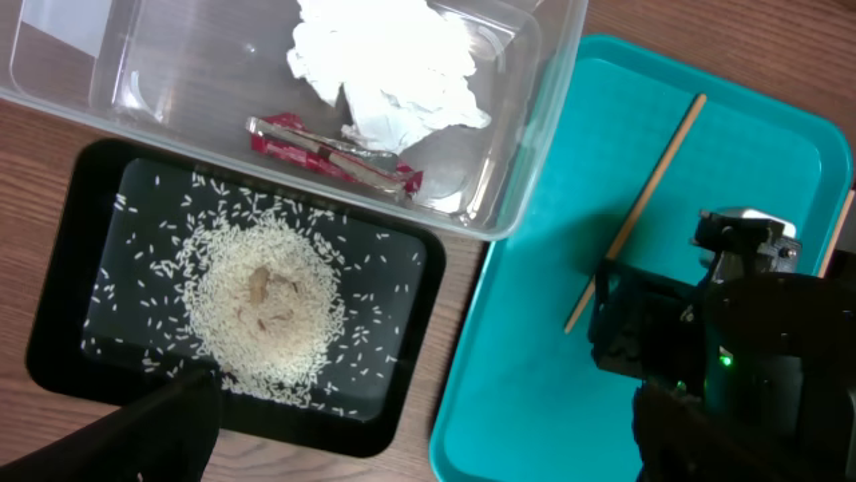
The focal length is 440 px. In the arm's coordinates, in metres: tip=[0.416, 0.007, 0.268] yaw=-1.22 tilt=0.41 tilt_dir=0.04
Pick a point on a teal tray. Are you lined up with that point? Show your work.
Teal tray: pixel (532, 421)
Spot straight below the gripper: (384, 261)
Error right in the image ≈ 0.135 m
Error up in the image ≈ -0.145 m
Image right, in the arm's axes = (cos(yaw), sin(yaw)) = (cos(-1.22), sin(-1.22)) = (0.344, -0.939)
Image up, in the arm's axes = (-sin(yaw), cos(yaw)) = (0.939, 0.344)
Move = error right * image right + error up * image up = 0.135 * (0.344, -0.939) + (-0.145) * (0.939, 0.344) = (-0.090, -0.177) m
Goal = tip + move = (0.416, 0.007) + (-0.090, -0.177) = (0.326, -0.170) m
Distance to move = sqrt((-0.090)^2 + (-0.177)^2) = 0.199 m
Lined up (within 0.02 m)? 0.199 >= 0.02, so no
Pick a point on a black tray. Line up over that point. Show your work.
Black tray: pixel (78, 368)
Spot straight below the gripper: (384, 261)
Error right in the image ≈ -0.241 m
Error up in the image ≈ -0.085 m
Image right, in the arm's axes = (cos(yaw), sin(yaw)) = (cos(-1.22), sin(-1.22)) = (0.344, -0.939)
Image up, in the arm's axes = (-sin(yaw), cos(yaw)) = (0.939, 0.344)
Move = error right * image right + error up * image up = -0.241 * (0.344, -0.939) + (-0.085) * (0.939, 0.344) = (-0.163, 0.197) m
Goal = tip + move = (0.416, 0.007) + (-0.163, 0.197) = (0.253, 0.204) m
Distance to move = sqrt((-0.163)^2 + 0.197^2) = 0.256 m
Already lined up (within 0.02 m)? 0.256 >= 0.02, so no
